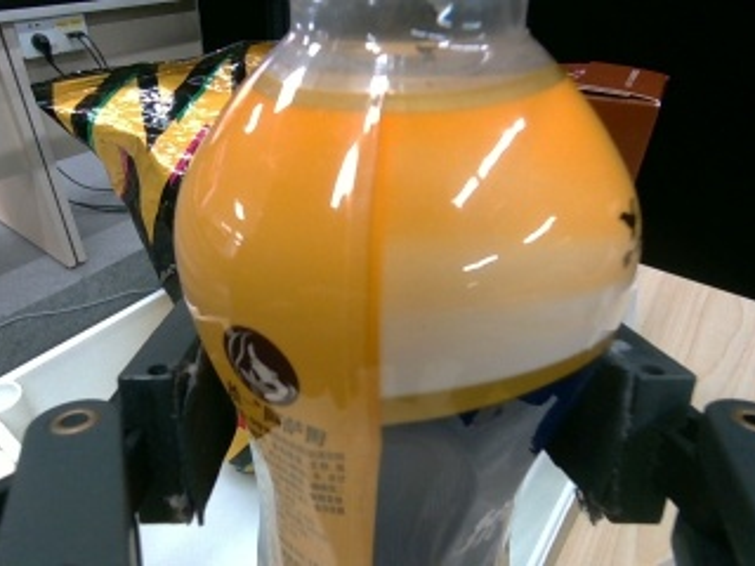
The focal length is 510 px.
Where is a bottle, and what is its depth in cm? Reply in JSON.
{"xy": [409, 218], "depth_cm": 5.3}
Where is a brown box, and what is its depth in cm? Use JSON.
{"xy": [624, 88], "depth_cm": 20.0}
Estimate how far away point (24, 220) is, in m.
1.602
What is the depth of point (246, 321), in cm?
5.9
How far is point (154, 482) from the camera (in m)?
0.075
